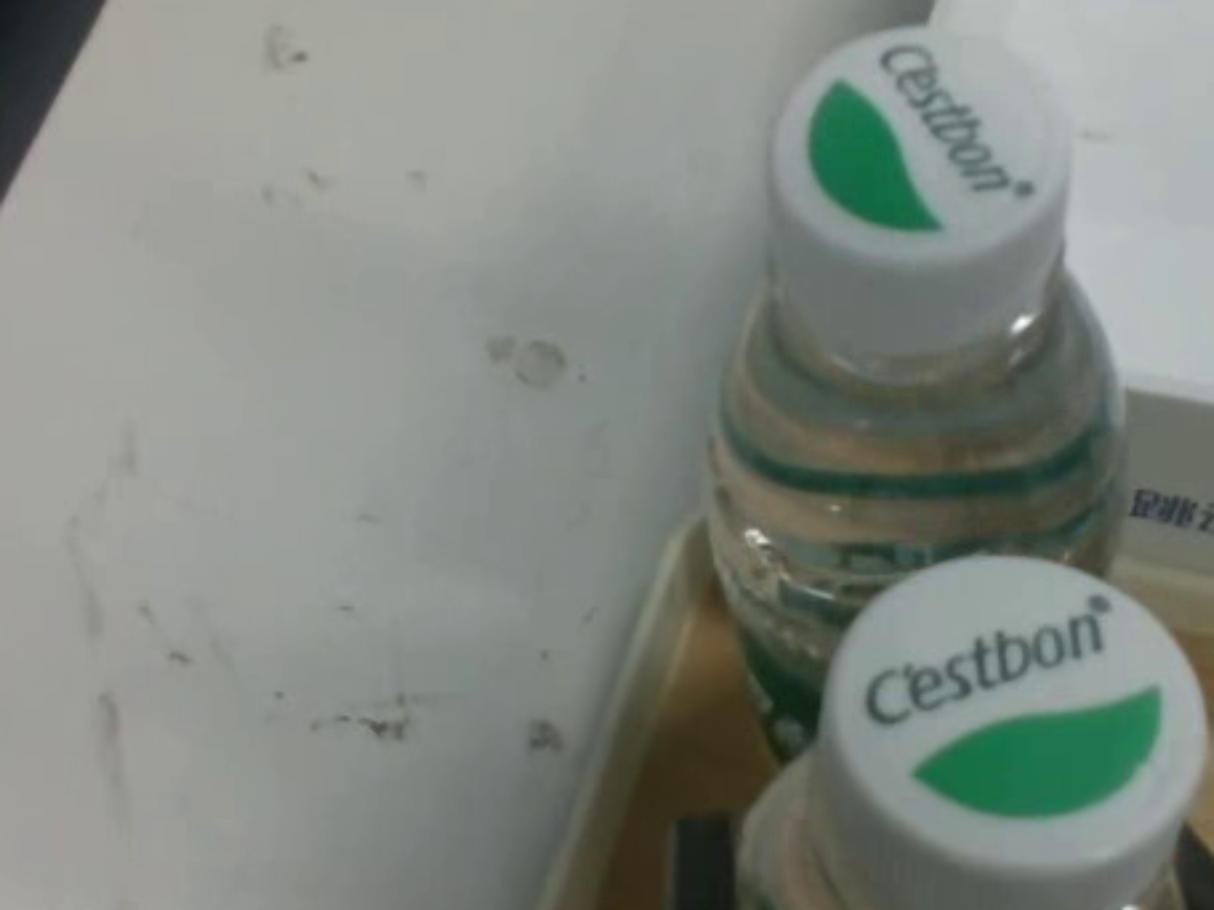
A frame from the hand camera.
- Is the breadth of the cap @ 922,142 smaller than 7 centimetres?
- yes
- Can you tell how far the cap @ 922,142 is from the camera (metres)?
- The depth is 0.166 metres.
